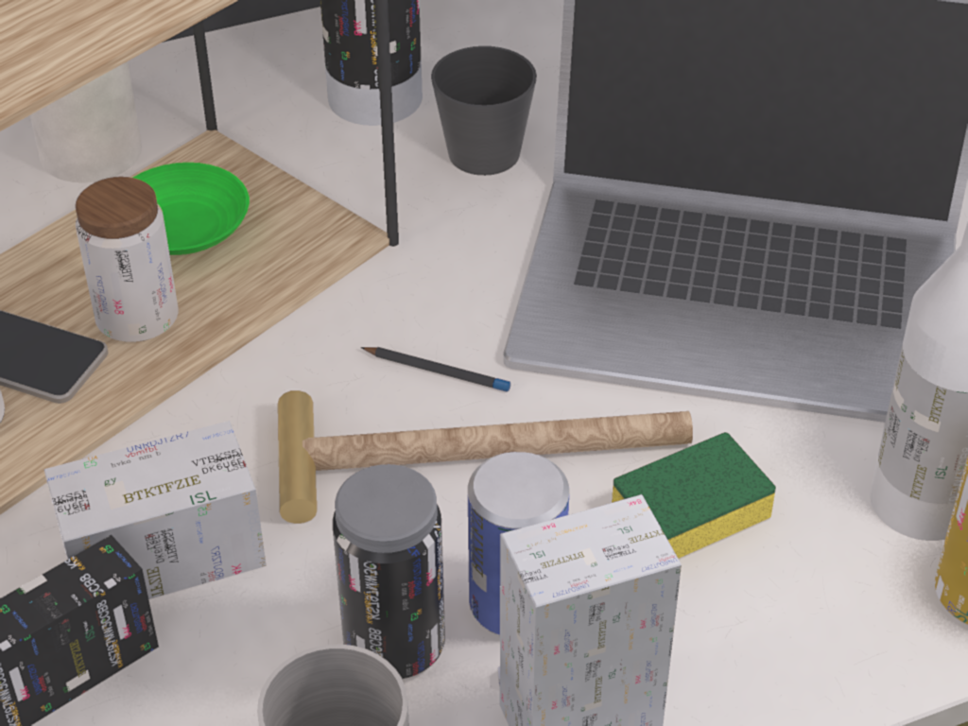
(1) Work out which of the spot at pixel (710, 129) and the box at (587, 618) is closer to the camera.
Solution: box at (587, 618)
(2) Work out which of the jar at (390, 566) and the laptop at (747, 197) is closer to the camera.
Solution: jar
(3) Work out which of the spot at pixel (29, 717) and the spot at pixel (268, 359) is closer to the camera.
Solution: spot at pixel (29, 717)
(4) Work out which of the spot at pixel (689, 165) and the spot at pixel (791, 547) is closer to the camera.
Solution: spot at pixel (791, 547)
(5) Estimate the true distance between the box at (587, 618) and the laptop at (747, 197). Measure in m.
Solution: 0.6
